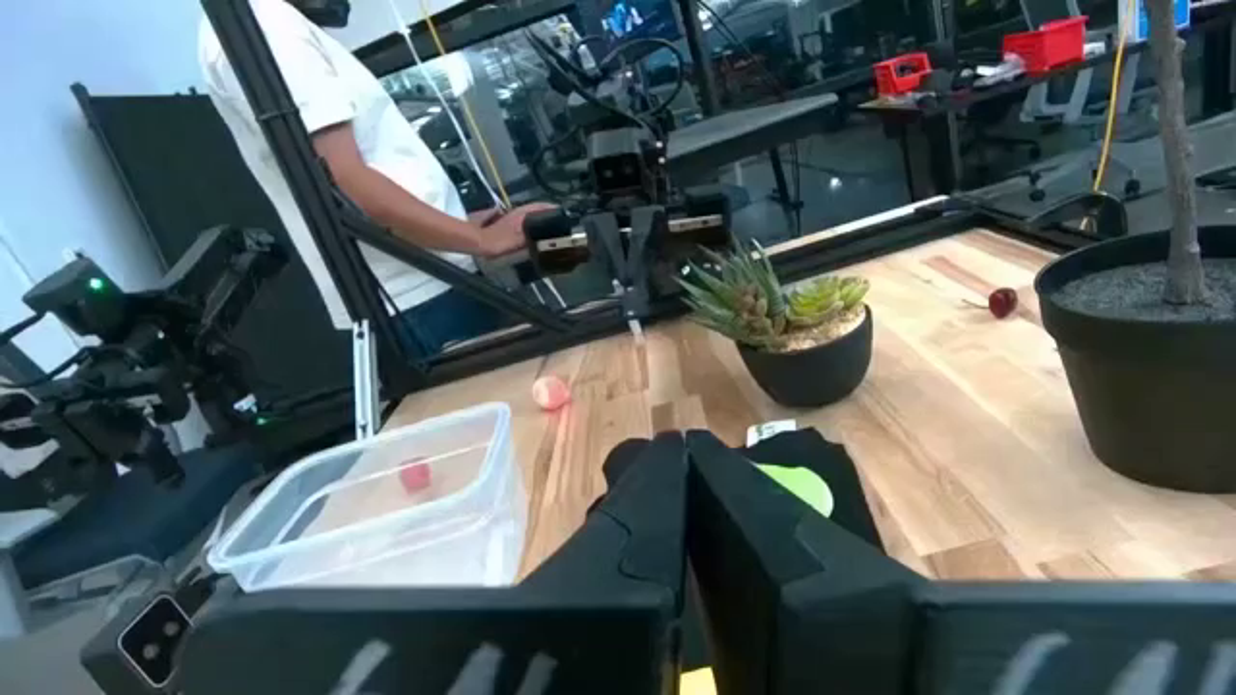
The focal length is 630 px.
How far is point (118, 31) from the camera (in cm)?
264.1
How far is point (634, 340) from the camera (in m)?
0.725
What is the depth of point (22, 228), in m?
2.200
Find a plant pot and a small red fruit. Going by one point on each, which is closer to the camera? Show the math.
Plant pot: at (808, 377), depth ≈ 45.1 cm
Small red fruit: at (1001, 300), depth ≈ 51.0 cm
Comparison: 45.1 < 51.0
Closer: plant pot
